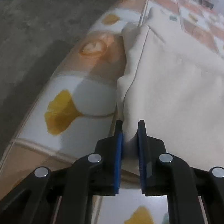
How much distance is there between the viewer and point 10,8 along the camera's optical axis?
0.88 m

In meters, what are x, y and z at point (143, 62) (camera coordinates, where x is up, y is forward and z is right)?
(0.052, 0.175, 0.033)

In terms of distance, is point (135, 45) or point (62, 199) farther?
point (135, 45)

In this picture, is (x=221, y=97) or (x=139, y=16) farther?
(x=139, y=16)

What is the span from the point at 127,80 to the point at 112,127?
0.05 meters

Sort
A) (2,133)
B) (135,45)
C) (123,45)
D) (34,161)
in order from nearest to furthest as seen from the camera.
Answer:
(34,161) < (135,45) < (123,45) < (2,133)

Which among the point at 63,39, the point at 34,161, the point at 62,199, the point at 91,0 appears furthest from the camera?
the point at 91,0

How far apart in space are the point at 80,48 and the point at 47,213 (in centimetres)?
20.6

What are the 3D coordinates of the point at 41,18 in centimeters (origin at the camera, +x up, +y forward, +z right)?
(57.1, 91.3, -47.1)

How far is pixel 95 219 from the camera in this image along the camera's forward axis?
0.12 m

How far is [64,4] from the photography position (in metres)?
1.05

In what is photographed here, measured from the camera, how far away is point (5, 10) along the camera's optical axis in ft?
2.81

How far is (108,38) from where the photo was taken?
22.9 cm

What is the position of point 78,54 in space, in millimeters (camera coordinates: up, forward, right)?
(72, 212, -45)

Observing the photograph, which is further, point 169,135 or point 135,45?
point 135,45

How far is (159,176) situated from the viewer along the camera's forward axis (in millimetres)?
74

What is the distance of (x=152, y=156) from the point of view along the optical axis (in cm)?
8.6

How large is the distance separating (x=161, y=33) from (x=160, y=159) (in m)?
0.19

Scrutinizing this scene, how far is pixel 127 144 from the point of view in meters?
0.11

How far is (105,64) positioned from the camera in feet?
0.67

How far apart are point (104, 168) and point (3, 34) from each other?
1.03 m

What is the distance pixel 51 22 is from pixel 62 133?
100.9 cm

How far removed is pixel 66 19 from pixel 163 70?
1.02m
